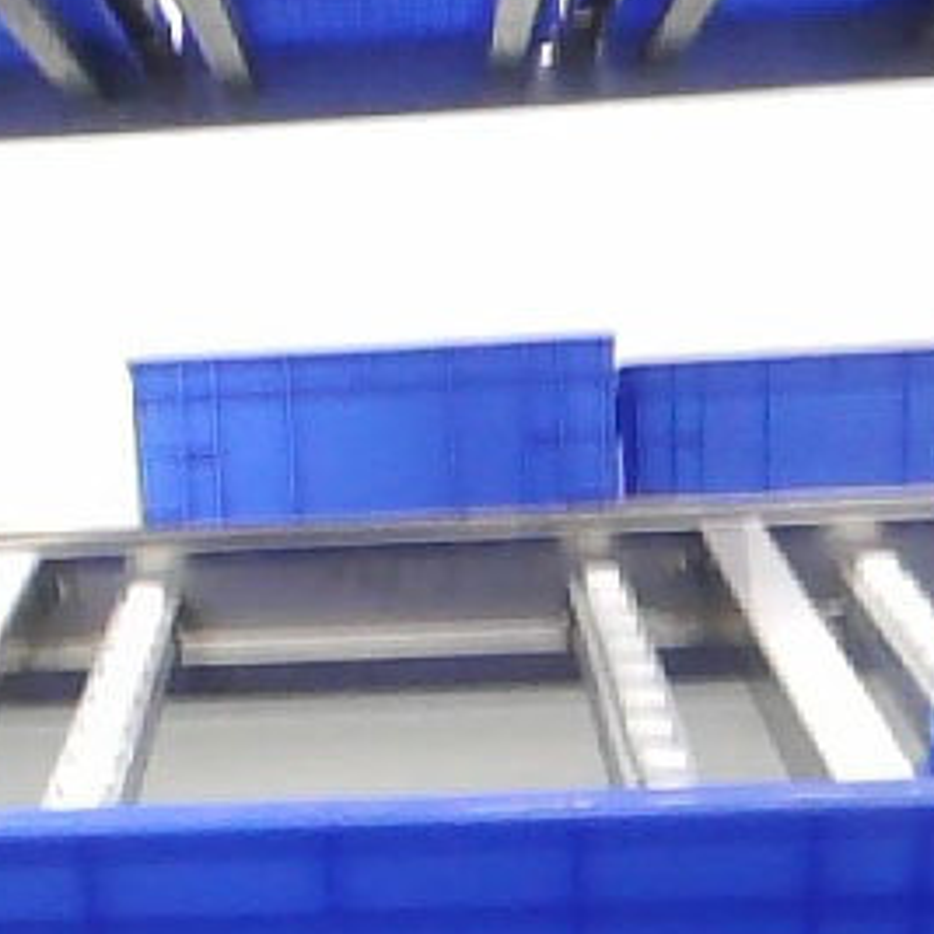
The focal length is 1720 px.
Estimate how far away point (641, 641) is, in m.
1.046
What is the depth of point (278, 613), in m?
1.166
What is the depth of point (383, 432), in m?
1.511
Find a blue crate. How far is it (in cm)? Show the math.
Location: (453, 428)
Edge pixels: (140, 445), (611, 420)
Apparent span = sqrt((611 - 140)**2 + (445 - 420)**2) = 472 px
Real span ~ 41.4 cm
Depth = focal length * real span / apparent span = 1720 * 41.4 / 472 = 150.9 cm
